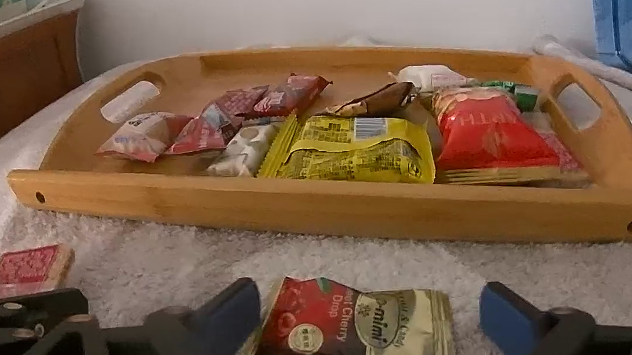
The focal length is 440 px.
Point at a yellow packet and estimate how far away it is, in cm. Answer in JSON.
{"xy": [367, 149], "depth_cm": 21.2}
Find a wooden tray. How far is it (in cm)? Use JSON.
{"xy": [79, 181], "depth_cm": 19.6}
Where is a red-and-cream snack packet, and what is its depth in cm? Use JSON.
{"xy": [317, 319], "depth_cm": 14.5}
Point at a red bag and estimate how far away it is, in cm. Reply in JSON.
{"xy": [481, 125], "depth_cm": 20.7}
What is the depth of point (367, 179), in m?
0.20
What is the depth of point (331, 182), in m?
0.19
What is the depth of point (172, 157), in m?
0.24
